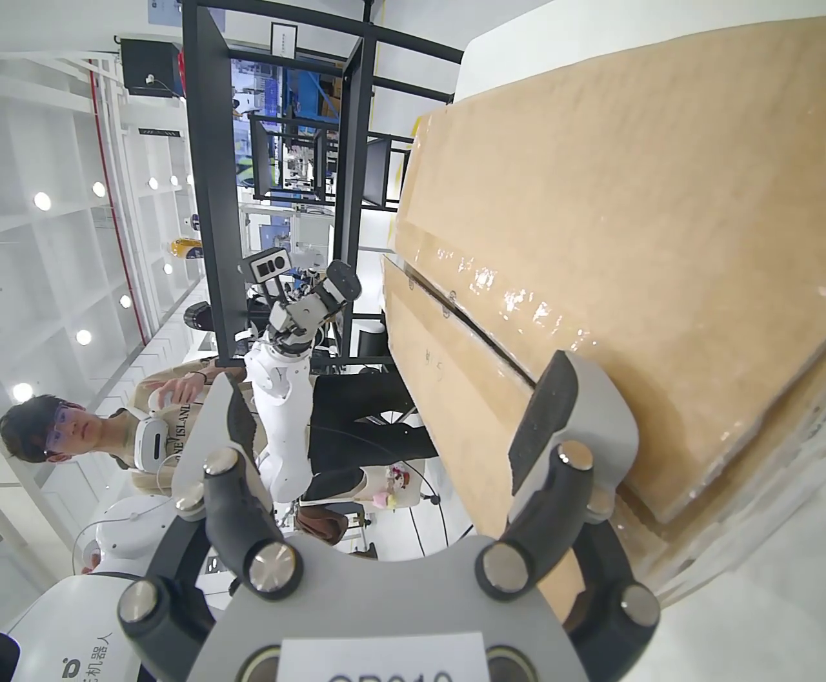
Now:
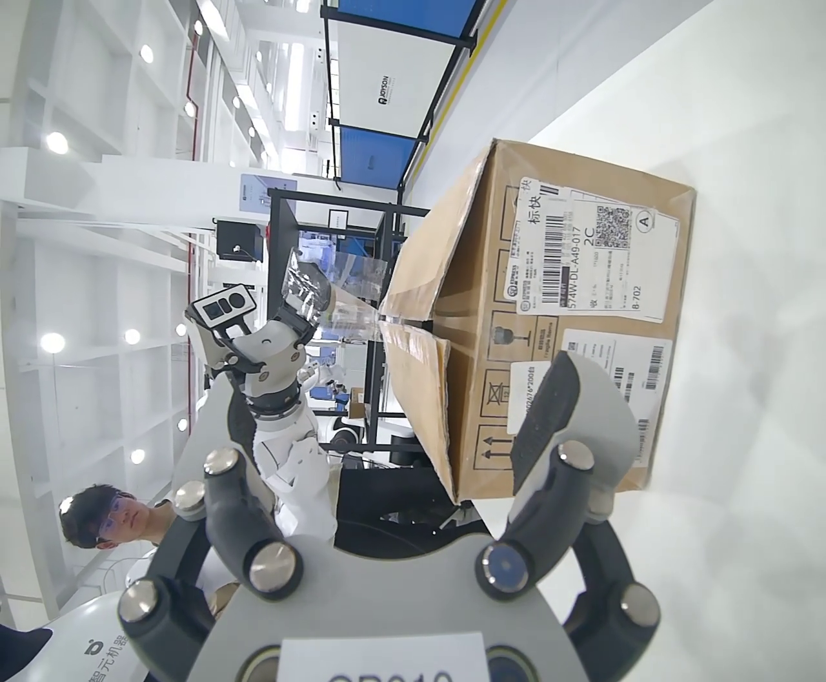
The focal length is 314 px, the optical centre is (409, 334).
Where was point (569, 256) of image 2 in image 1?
out of view
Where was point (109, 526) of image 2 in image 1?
[57, 438]
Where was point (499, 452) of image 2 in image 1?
hidden
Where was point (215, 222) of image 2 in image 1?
[118, 41]
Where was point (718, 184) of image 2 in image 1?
out of view
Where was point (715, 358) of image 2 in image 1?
out of view
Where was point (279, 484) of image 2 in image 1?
hidden
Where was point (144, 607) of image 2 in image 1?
on the gripper
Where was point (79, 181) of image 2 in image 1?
out of view
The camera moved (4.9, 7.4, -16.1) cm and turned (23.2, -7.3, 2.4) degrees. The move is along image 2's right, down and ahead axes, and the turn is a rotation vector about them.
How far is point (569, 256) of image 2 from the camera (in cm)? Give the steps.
Same point in image 1: out of view, so can't triangulate
Estimated depth ~ 20.3 cm
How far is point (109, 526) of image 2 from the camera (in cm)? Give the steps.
Same point in image 1: (57, 438)
Lens distortion: too large to triangulate
Estimated depth ~ 91.8 cm
